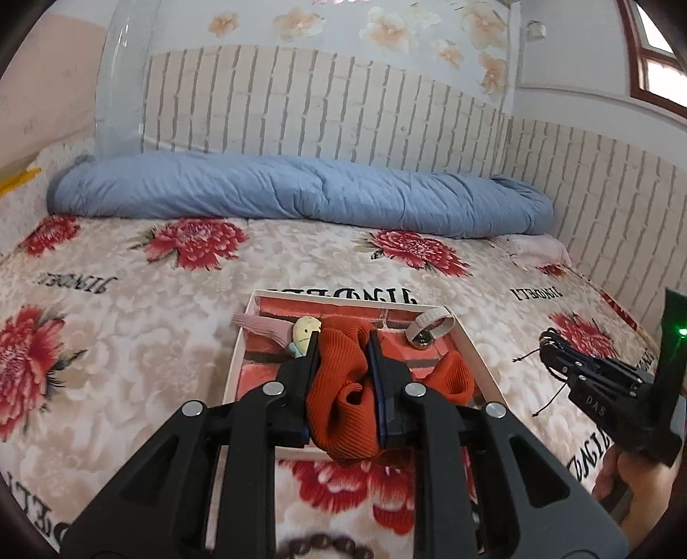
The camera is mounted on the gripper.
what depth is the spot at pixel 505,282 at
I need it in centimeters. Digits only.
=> 64.0
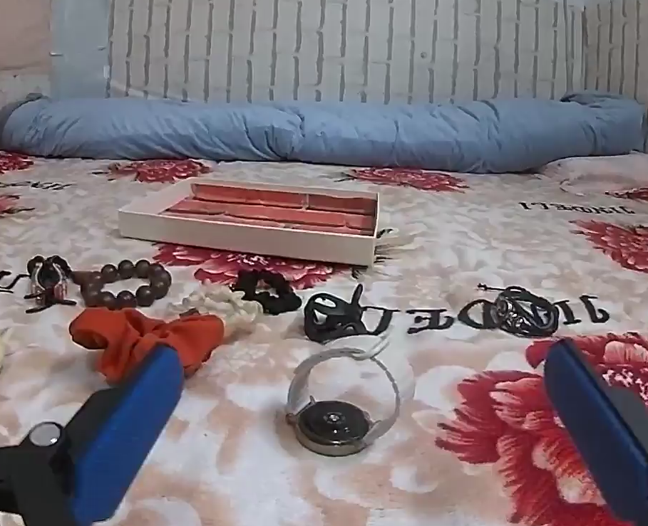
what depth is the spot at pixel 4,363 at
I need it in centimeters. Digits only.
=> 25.3
